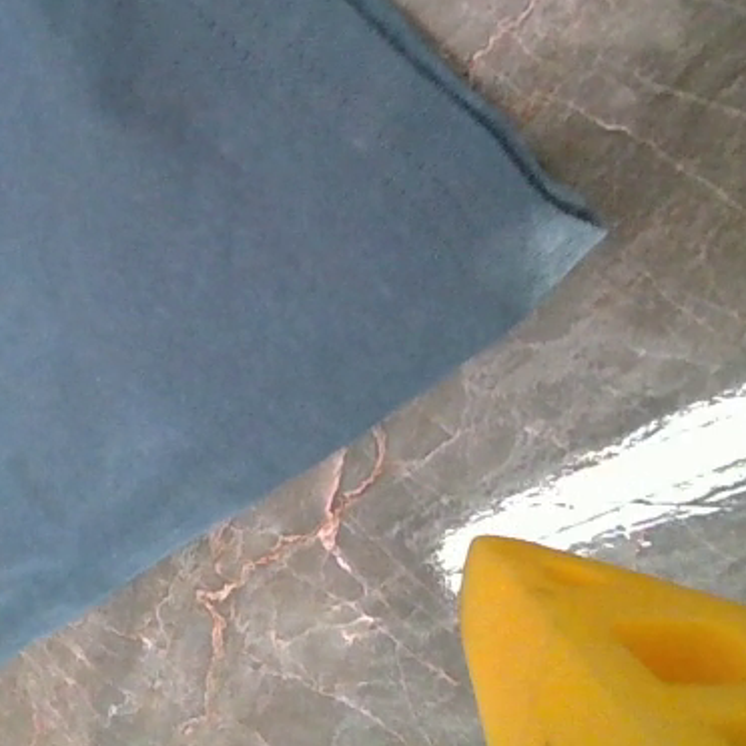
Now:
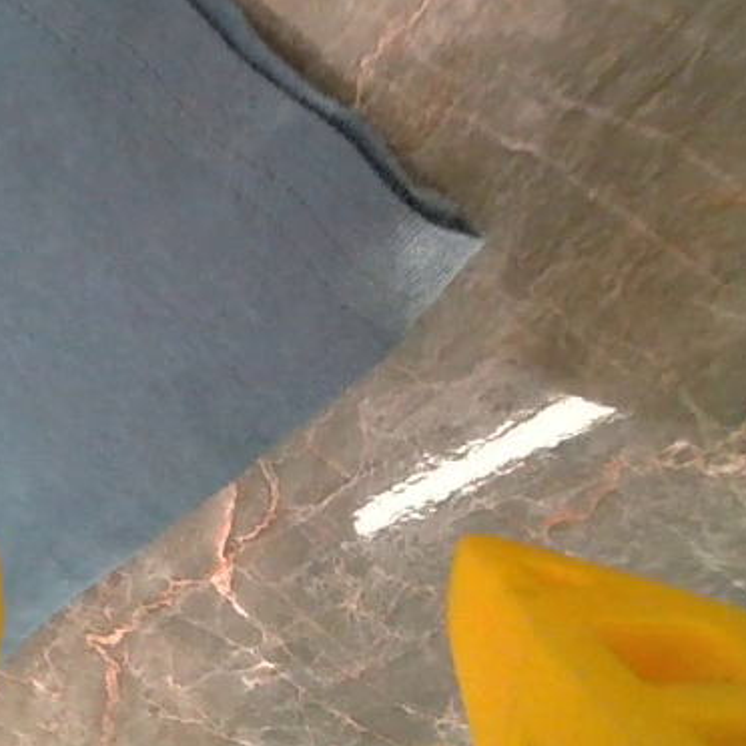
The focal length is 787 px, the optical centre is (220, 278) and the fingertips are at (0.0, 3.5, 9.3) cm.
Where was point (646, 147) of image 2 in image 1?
[729, 125]
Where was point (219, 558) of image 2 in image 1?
[326, 513]
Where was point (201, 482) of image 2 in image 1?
[321, 442]
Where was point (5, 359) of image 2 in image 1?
[142, 328]
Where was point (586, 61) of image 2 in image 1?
[674, 51]
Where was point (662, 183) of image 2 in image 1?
[743, 156]
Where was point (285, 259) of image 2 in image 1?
[423, 241]
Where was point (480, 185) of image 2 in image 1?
[577, 163]
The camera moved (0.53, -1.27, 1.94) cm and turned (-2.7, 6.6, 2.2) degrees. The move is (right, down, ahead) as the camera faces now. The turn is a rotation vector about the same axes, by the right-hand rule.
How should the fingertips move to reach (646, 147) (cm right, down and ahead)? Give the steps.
Match in image 1: (729, 125)
Lens distortion: small
Without the rotation = (729, 125) rotated by (2.7, -6.6, -2.2) degrees = (607, 80)
Disparity in y = 80 - 147 = -67 px
Pixels from centre = 80 - 278 = -198 px
Depth = (focal length * move down - pixels from centre * move ahead) / disparity = (787 * (-1.27) - (-198) * 1.94) / (-67) = (-999.49 - (-384.12)) / (-67) = -615.37 / (-67) = 9.2 cm
Right of the camera = (x - centre x) * depth / focal length = (646 - 220) * 9.2 / 787 = 5.0 cm
Down from the camera = (y - centre y) * depth / focal length = (147 - 278) * 9.2 / 787 = -1.5 cm
From the fingertips = (right, down, depth) - fingertips = (5.0, -1.5, 9.2) - (0.0, 3.5, 9.3) = (5.0, -5.0, -0.1) cm
Between the fingers? no
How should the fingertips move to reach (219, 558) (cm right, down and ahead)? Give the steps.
Match in image 1: (326, 513)
Lens distortion: small
Without the rotation = (326, 513) rotated by (2.7, -6.6, -2.2) degrees = (242, 469)
Disparity in y = 469 - 558 = -89 px
Pixels from centre = 469 - 278 = 191 px
Depth = (focal length * move down - pixels from centre * move ahead) / disparity = (787 * (-1.27) - 191 * 1.94) / (-89) = (-999.49 - 370.54) / (-89) = -1370.03 / (-89) = 15.4 cm
Right of the camera = (x - centre x) * depth / focal length = (219 - 220) * 15.4 / 787 = 0.0 cm
Down from the camera = (y - centre y) * depth / focal length = (558 - 278) * 15.4 / 787 = 5.5 cm
From the fingertips = (right, down, depth) - fingertips = (0.0, 5.5, 15.4) - (0.0, 3.5, 9.3) = (0.0, 2.0, 6.1) cm
Between the fingers? no
